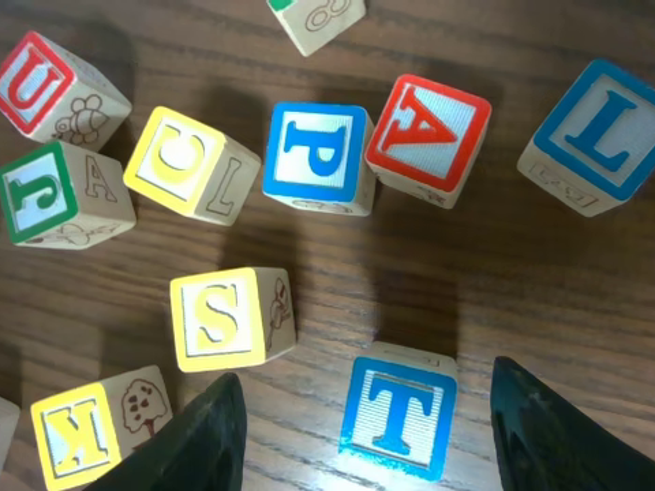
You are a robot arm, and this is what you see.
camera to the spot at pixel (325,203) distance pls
14.0 cm
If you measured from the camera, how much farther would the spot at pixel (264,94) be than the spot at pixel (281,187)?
3.8 cm
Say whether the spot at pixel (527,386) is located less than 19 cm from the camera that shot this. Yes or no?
yes
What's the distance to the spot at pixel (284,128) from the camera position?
13.9 cm
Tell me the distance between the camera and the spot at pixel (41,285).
19.7 cm
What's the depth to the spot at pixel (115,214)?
17.5 cm
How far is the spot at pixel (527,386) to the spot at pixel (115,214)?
15.6 cm
